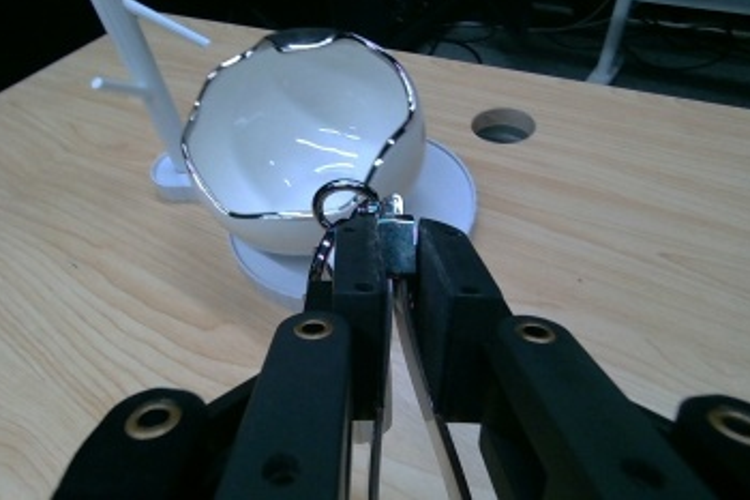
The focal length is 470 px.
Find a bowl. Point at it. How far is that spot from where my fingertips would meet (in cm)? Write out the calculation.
Where the fingertips would meet: pixel (396, 269), depth ≈ 11.2 cm
Bowl: pixel (305, 123), depth ≈ 31.1 cm
Forward = object depth - fingertip depth = 31.1 - 11.2 = 19.9 cm
Right of the fingertips ≈ -4.5 cm
Down from the fingertips ≈ -8.6 cm
Distance = √(forward² + right² + down²) = √(19.9² + (-4.5)² + (-8.6)²) = 22.1 cm
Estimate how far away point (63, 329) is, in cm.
29.3
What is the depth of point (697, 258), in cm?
26.6
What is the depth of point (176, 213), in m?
0.353
